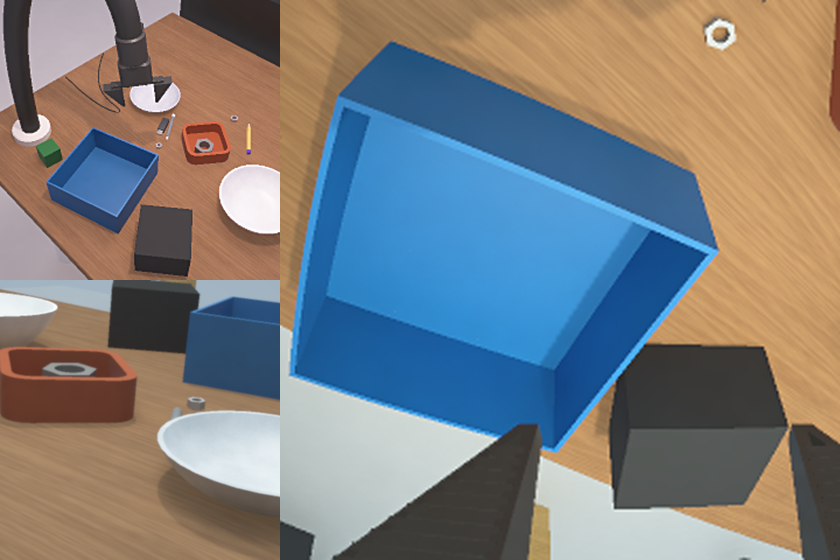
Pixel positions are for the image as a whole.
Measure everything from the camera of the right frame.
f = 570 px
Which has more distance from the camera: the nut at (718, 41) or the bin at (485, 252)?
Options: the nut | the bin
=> the bin
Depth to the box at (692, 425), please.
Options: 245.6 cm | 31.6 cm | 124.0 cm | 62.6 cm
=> 31.6 cm
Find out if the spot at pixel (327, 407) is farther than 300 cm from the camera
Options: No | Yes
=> No
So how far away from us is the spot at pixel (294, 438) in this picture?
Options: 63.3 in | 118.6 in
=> 63.3 in
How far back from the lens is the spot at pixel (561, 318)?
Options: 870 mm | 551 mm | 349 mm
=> 349 mm
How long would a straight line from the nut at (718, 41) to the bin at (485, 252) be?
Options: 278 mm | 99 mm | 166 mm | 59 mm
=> 166 mm
